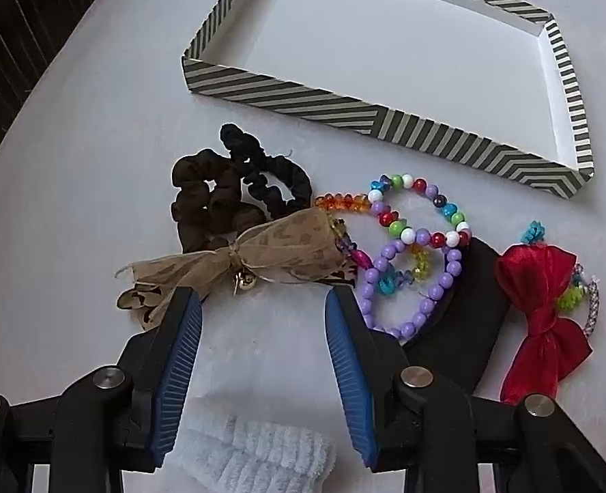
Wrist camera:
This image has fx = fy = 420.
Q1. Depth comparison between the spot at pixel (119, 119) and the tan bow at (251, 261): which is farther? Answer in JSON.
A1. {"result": "spot at pixel (119, 119)"}

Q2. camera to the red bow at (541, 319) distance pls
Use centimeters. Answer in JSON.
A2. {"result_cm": 23.2}

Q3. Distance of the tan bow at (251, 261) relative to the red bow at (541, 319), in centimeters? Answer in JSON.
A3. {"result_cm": 18.3}

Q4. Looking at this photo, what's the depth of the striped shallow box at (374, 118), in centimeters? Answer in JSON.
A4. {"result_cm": 28.1}

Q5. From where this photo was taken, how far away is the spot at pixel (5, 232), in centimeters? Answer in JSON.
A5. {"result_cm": 24.6}

